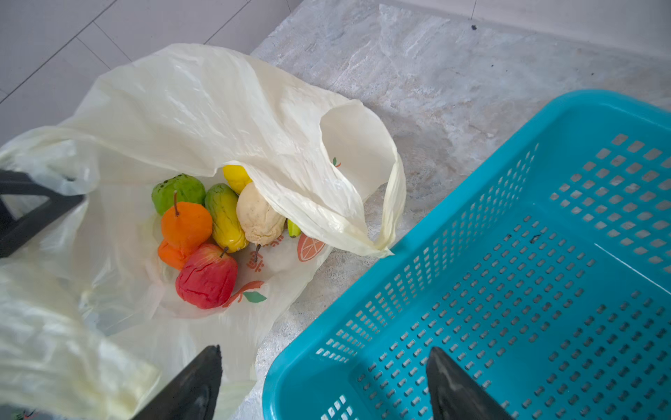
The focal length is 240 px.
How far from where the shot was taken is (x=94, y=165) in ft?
0.509

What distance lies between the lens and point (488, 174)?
18.8 cm

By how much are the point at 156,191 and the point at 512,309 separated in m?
0.455

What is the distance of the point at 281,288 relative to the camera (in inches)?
11.07

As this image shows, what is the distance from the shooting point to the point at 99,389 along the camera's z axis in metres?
0.094

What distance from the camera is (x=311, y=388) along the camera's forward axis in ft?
0.695

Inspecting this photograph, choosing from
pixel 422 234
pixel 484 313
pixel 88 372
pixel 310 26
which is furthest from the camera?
pixel 310 26

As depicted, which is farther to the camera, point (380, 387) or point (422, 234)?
point (380, 387)

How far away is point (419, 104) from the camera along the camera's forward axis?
1.181 ft

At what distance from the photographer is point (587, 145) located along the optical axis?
20.3 cm

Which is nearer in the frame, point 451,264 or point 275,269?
point 451,264

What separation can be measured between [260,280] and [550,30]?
1.768 ft

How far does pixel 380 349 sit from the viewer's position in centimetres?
25.5

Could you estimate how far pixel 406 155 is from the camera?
33.4 cm

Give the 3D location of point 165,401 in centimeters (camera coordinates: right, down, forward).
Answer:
(-4.3, 4.5, 6.3)

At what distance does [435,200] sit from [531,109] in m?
0.173

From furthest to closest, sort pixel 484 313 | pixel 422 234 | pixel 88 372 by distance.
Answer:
1. pixel 484 313
2. pixel 422 234
3. pixel 88 372

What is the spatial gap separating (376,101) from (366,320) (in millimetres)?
321

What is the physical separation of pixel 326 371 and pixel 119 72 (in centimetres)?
29.5

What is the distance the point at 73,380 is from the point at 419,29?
56.8 cm

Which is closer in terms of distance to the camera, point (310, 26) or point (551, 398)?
point (551, 398)

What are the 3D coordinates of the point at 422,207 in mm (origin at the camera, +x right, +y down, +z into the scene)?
(125, -17, 301)

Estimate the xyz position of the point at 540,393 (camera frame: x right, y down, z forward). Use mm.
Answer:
(193, 143, 210)
